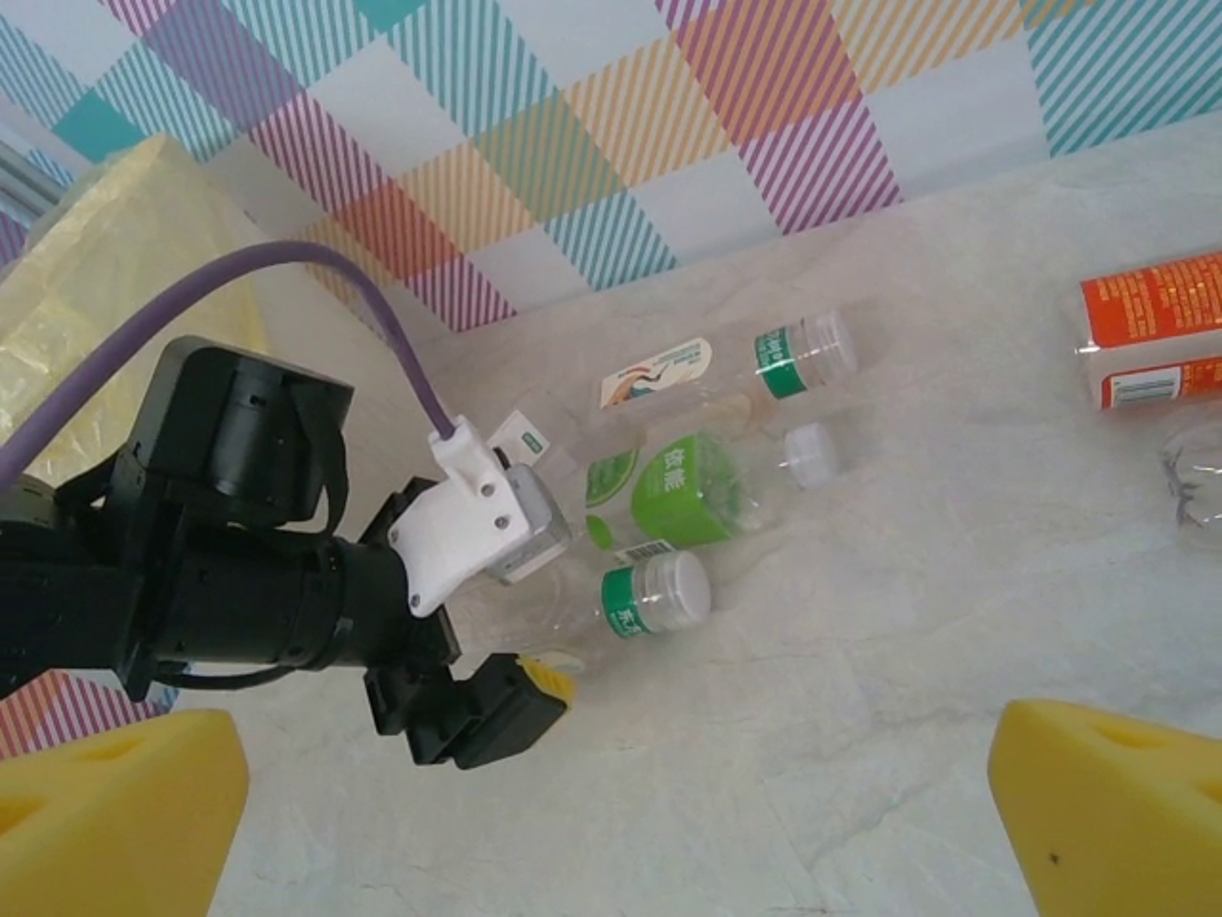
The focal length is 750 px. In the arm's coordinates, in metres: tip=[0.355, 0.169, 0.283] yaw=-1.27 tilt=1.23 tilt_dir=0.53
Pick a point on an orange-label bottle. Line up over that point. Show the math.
Orange-label bottle: at (1156, 325)
Going straight down, the gripper lands: below the image
Gap right in the image ≈ 0.133 m
Gap up in the image ≈ 0.202 m
Image right, in the arm's axes = (cos(yaw), sin(yaw)) = (cos(-1.27), sin(-1.27)) = (0.296, -0.955)
Image up, in the arm's axes = (-sin(yaw), cos(yaw)) = (0.955, 0.296)
Move = gap right × image right + gap up × image up = 0.133 × (0.296, -0.955) + 0.202 × (0.955, 0.296) = (0.232, -0.067) m
Target = tip + move = (0.355, 0.169) + (0.232, -0.067) = (0.587, 0.102) m
Length of the move = √(0.232² + (-0.067)²) = 0.241 m
Already lined up (within 0.02 m)? 0.241 ≥ 0.02, so no
